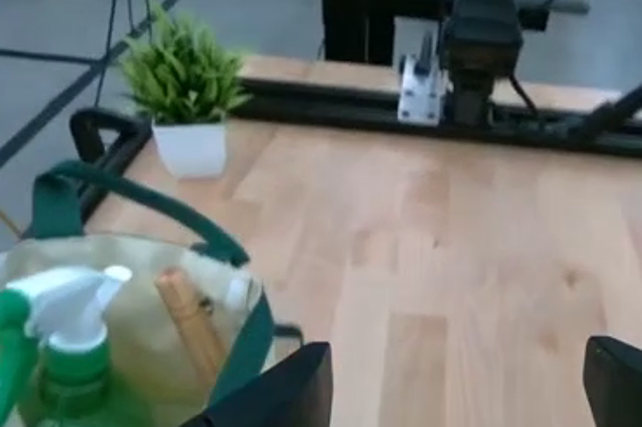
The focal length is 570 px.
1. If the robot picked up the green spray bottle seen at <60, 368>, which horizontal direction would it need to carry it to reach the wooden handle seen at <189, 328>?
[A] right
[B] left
[A] right
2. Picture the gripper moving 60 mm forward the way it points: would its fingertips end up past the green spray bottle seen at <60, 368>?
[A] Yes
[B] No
[B] No
